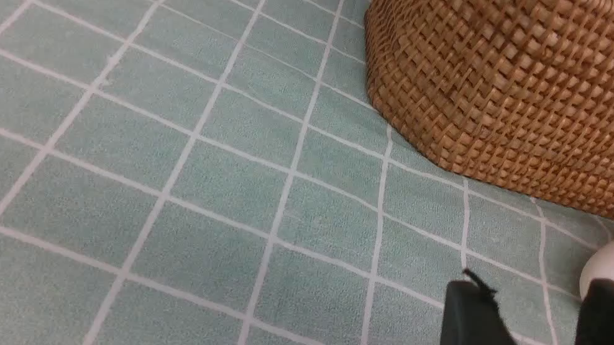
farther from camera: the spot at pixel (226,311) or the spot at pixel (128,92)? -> the spot at pixel (128,92)
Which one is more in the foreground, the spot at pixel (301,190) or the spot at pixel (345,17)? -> the spot at pixel (301,190)
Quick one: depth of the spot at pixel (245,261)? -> approximately 8.9 in
